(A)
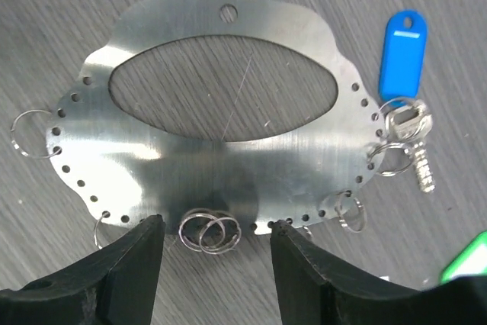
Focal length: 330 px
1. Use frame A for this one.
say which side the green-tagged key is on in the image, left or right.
right
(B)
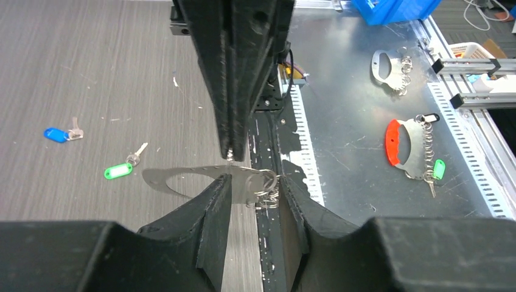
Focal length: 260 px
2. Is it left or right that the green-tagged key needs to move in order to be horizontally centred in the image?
right
